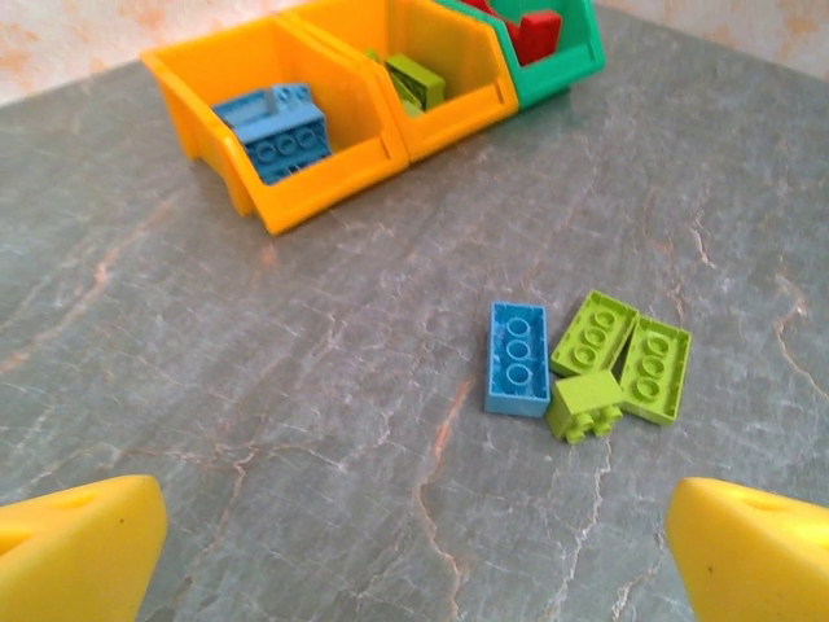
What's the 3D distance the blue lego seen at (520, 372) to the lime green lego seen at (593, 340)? The straight-line distance between the blue lego seen at (520, 372) and the lime green lego seen at (593, 340) is 6.0 cm.
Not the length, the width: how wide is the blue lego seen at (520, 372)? The span of the blue lego seen at (520, 372) from edge to edge is 3.2 cm.
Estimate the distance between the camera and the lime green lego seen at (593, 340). The lime green lego seen at (593, 340) sits 30.7 cm from the camera.
